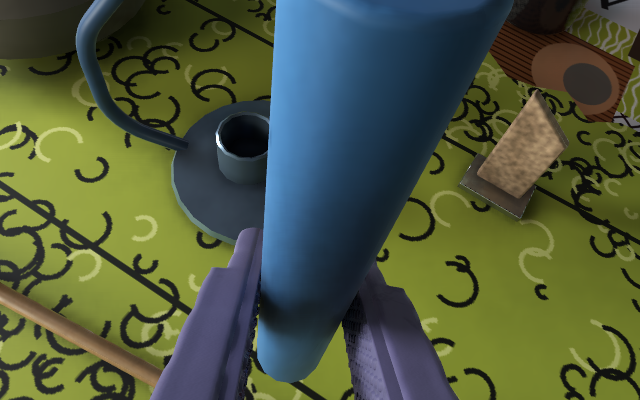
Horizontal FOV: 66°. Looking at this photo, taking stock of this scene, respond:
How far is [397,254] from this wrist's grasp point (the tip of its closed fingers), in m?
0.142

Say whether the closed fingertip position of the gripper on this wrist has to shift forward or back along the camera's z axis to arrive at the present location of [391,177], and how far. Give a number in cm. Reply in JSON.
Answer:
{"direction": "back", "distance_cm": 12.5}

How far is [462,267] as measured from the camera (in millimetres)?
337

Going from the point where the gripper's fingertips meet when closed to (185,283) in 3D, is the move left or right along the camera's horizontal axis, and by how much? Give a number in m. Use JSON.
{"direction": "left", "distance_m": 0.076}

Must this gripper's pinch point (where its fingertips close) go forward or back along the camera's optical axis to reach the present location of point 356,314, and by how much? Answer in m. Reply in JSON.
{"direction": "back", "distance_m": 0.054}

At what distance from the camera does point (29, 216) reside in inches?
12.47

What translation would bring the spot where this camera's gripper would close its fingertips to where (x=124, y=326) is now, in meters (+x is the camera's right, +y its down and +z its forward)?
(-0.107, 0.049, 0.083)

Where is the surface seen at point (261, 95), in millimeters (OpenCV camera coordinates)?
(-46, -83, 391)

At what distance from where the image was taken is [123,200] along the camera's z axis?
0.331 m

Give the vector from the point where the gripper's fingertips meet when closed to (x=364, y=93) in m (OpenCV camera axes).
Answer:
(0.013, -0.039, -0.143)

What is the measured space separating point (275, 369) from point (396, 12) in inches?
7.31

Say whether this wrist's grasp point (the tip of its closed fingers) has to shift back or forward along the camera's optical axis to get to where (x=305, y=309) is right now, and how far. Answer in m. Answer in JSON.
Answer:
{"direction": "back", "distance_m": 0.068}

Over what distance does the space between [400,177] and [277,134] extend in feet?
0.072

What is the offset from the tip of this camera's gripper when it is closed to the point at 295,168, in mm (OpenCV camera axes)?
(3, -31, -122)

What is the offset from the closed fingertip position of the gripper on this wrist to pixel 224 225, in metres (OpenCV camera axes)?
(-0.055, -0.009, 0.112)

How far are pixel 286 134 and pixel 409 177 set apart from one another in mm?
22

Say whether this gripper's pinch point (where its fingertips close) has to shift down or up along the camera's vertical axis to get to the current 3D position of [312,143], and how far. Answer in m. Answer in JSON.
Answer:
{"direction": "up", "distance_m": 0.034}

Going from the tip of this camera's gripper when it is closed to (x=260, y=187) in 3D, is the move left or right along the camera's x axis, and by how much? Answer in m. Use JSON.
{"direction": "left", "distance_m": 0.033}

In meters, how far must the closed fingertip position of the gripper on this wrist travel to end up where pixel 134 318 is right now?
0.141

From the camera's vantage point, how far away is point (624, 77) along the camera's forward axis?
1.505 ft
